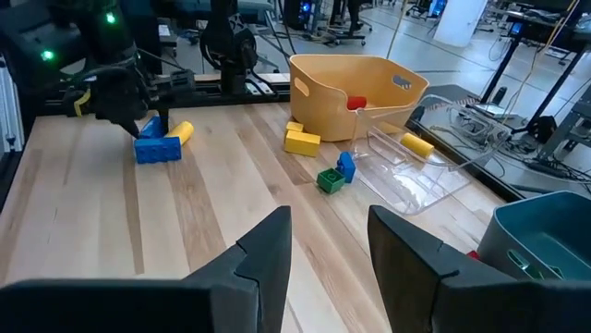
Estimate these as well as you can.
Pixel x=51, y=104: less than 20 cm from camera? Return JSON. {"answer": false}
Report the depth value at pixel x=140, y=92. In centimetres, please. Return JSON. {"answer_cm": 40.3}
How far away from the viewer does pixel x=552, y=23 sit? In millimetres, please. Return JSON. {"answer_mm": 2262}
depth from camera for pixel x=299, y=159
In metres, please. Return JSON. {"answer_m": 0.544}
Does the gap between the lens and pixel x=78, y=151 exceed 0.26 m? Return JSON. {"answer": true}
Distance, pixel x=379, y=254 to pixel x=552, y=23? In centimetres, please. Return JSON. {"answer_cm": 308.2}
